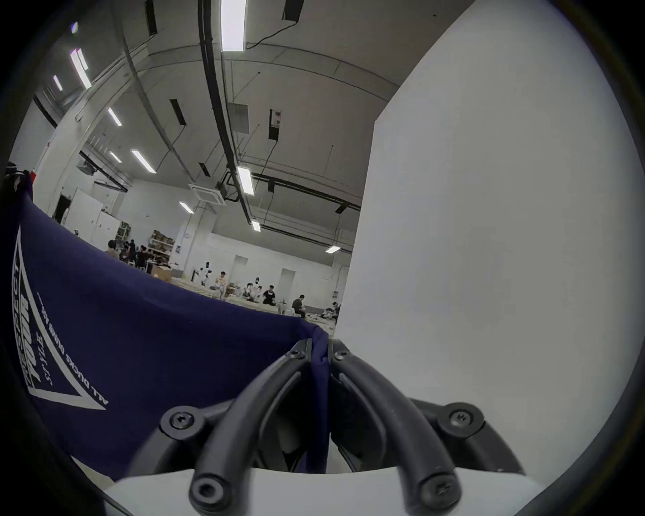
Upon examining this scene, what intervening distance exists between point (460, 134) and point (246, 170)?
3.806 m

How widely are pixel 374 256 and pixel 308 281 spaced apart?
7.575 meters

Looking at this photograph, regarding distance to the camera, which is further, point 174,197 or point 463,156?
point 174,197

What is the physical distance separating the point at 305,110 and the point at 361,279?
4.497 m

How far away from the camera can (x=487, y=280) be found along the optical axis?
1.037ft

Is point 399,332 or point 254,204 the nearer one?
point 399,332

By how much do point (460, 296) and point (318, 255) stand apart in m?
8.410

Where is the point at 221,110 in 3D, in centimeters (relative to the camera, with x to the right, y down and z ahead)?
(-158.5, -232.8, 213.2)

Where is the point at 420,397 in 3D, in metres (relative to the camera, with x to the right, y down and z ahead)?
(0.261, 0.370, 0.377)

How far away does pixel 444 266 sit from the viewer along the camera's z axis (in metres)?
0.466

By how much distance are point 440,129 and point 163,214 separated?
10.298 meters

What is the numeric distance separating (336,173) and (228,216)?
5204 millimetres

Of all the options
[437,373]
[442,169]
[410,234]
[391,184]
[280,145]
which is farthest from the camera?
[280,145]

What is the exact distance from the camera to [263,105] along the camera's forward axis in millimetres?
3557

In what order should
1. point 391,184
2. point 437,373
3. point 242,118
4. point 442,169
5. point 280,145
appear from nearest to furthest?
point 437,373 < point 442,169 < point 391,184 < point 242,118 < point 280,145

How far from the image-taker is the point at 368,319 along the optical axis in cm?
80.4

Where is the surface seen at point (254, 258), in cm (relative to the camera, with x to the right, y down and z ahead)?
(-297.3, -0.4, 800.1)

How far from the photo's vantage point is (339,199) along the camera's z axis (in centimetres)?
452.6

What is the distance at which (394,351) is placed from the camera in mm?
564

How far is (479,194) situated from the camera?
0.371 meters

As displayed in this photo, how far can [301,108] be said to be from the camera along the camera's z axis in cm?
357.0

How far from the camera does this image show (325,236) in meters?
9.266

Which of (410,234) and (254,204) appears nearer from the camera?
(410,234)
